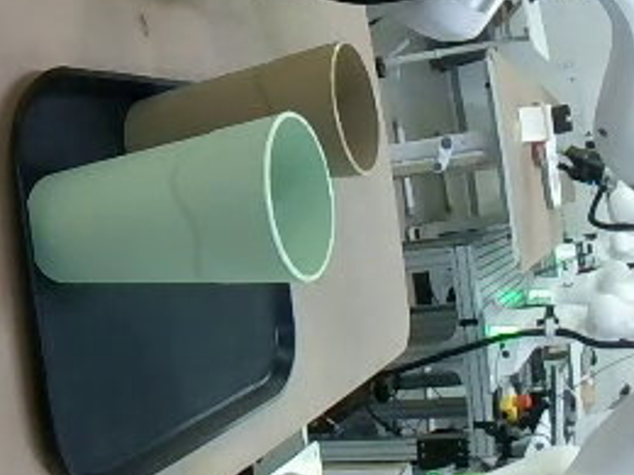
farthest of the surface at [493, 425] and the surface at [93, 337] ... The surface at [493, 425].
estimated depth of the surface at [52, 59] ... 0.52 metres.
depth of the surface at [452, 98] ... 4.13 metres.
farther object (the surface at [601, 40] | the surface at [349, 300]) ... The surface at [601, 40].
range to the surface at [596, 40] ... 4.93 metres.
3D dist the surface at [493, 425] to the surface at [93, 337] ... 2.14 metres.
